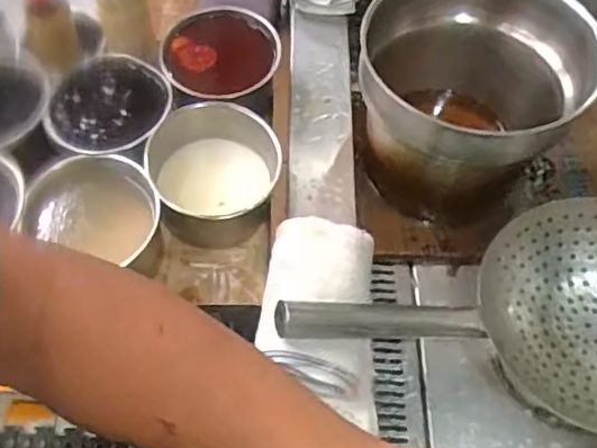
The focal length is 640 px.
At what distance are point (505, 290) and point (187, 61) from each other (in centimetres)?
45.5

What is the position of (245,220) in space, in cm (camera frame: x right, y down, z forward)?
(-6.5, -0.5, 77.1)

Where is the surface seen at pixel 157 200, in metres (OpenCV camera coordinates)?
(-0.154, -0.025, 0.685)

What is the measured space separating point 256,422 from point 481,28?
0.568 m

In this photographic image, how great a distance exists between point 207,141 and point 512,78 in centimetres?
37.7

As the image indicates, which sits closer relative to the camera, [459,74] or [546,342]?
[546,342]

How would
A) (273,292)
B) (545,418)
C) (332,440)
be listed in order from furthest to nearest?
(545,418) → (273,292) → (332,440)

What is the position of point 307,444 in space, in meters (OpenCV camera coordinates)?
(0.003, 0.112, 0.344)

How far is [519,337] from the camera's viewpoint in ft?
2.330

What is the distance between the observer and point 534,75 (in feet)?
2.555

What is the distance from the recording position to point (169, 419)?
1.104ft

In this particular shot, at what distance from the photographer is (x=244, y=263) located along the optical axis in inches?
29.98

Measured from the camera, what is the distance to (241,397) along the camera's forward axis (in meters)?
0.345

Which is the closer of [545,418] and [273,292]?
[273,292]

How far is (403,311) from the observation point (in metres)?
0.640

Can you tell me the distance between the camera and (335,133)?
79.9 cm

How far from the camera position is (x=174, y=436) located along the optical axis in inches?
13.41

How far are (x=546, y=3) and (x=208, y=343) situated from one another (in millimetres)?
525

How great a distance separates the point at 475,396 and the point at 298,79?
1.421ft

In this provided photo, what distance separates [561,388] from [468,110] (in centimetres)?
32.4

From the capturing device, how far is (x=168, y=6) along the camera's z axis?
6.727 feet

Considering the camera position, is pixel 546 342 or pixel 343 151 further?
pixel 343 151

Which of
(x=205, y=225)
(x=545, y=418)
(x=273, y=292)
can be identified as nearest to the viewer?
(x=273, y=292)
